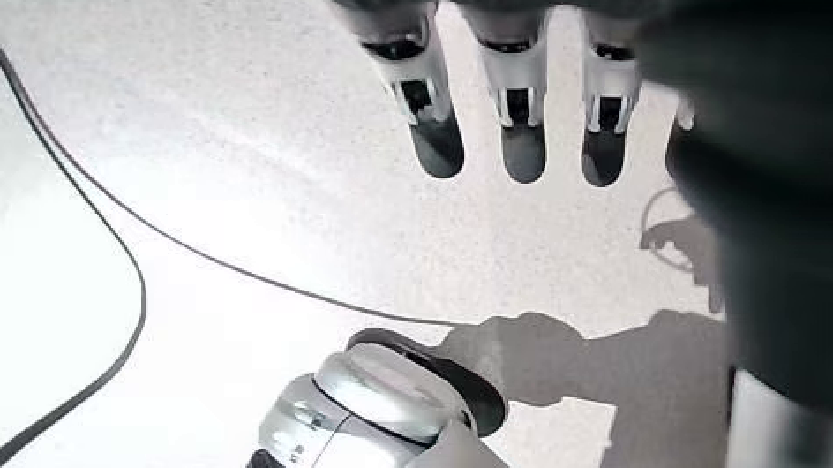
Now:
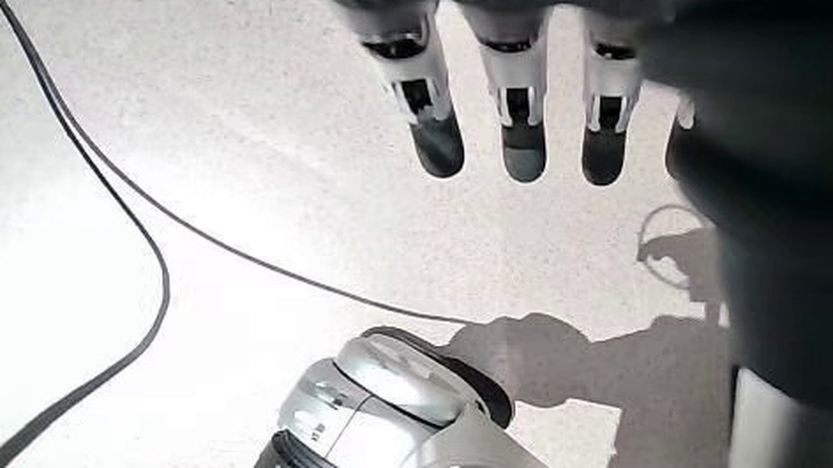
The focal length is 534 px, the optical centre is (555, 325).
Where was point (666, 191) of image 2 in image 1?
[657, 184]
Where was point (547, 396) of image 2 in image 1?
[542, 395]
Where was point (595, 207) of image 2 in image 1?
[589, 204]
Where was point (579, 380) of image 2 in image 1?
[573, 378]
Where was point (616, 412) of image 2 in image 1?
[611, 409]
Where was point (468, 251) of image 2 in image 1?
[457, 251]
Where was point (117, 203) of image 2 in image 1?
[93, 213]
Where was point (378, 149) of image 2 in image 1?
[362, 149]
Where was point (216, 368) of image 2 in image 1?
[205, 375]
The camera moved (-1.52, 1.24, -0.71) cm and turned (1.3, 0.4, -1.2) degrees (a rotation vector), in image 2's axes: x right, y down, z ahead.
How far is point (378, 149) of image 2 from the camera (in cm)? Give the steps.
In image 1: (362, 149)
Lens distortion: small
Corrected for the turn = (362, 149) rotated by (-1.3, -0.4, 1.2) degrees = (363, 158)
Shift in x = 363 - 378 = -15 px
Pixels from centre = 363 - 555 = -192 px
Depth = (focal length × move right - pixels from centre × move ahead) / shift = (534 × (-1.52) - (-192) × (-0.71)) / (-15) = (-811.68 - 136.32) / (-15) = -948 / (-15) = 63.2 cm
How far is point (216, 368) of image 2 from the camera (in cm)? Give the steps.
In image 1: (205, 375)
Lens distortion: small
Corrected for the turn = (205, 375) rotated by (-1.3, -0.4, 1.2) degrees = (198, 380)
Shift in x = 198 - 216 = -18 px
Pixels from centre = 198 - 555 = -357 px
Depth = (focal length × move right - pixels from centre × move ahead) / shift = (534 × (-1.52) - (-357) × (-0.71)) / (-18) = (-811.68 - 253.47) / (-18) = -1065.15 / (-18) = 59.2 cm
